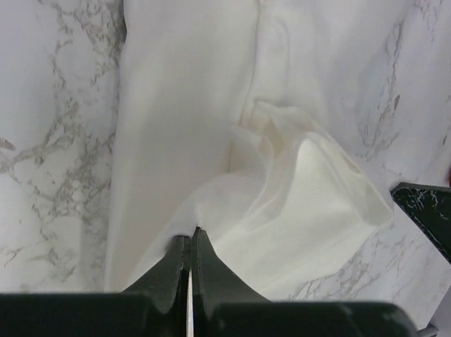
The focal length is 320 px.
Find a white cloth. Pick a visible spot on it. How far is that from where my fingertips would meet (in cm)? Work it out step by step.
Where the fingertips would meet: at (191, 236), depth ~ 14.9 cm
White cloth: at (236, 89), depth ~ 21.8 cm
Ahead = object depth - fingertip depth = 21.8 - 14.9 = 6.9 cm
Right of the fingertips ~ 3.0 cm
Down from the fingertips ~ -9.2 cm
Distance = sqrt(ahead**2 + right**2 + down**2) = sqrt(6.9**2 + 3.0**2 + (-9.2)**2) = 11.9 cm
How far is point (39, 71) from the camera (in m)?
0.167
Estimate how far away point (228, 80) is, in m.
0.213
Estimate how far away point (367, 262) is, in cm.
41.6
